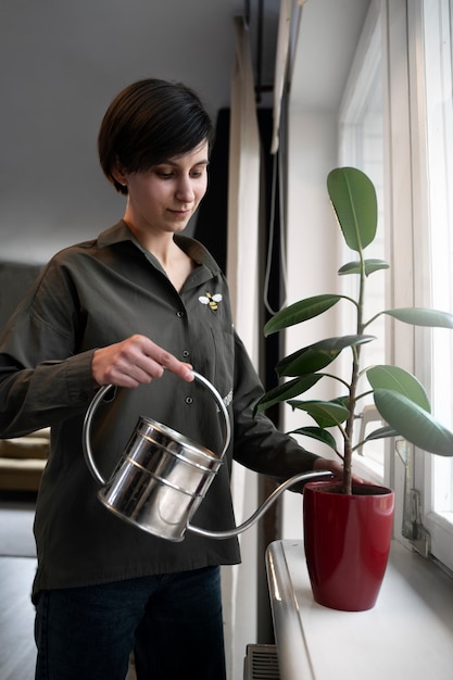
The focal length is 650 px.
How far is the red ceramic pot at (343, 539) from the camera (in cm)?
80.9
